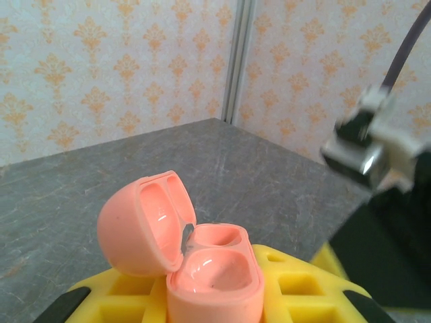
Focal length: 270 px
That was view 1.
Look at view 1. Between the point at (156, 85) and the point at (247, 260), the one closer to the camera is the point at (247, 260).
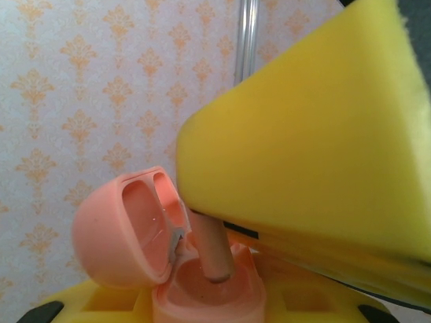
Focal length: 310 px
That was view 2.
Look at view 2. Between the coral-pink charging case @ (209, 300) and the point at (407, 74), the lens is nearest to the point at (407, 74).
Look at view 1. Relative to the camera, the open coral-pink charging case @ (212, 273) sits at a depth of 0.067 meters.
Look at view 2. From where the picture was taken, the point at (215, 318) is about 0.052 meters away.
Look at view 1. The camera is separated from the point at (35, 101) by 0.464 meters.
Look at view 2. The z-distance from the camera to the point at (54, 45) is 0.465 meters.
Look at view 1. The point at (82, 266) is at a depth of 0.308 meters.
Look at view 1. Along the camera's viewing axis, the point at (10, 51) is 0.412 meters out.
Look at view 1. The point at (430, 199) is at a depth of 0.138 meters.
